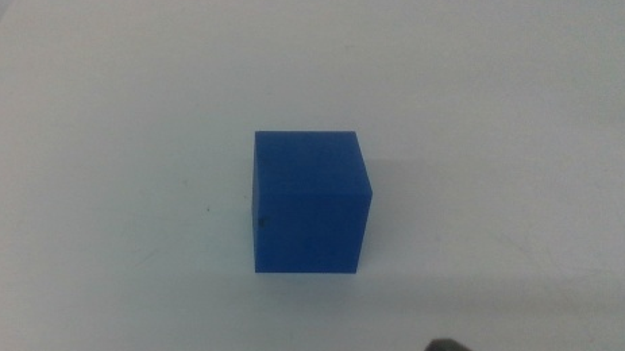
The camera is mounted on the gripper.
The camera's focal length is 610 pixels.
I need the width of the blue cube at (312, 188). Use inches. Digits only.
1.9
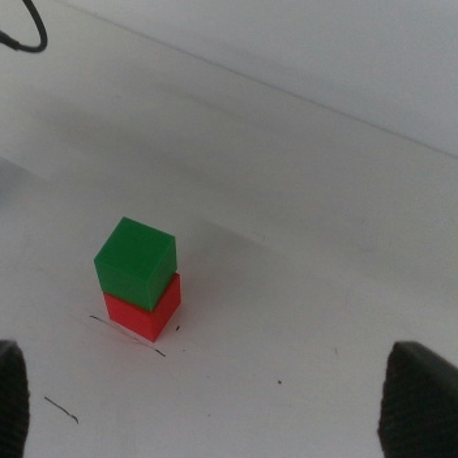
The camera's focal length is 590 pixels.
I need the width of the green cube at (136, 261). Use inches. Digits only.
2.5
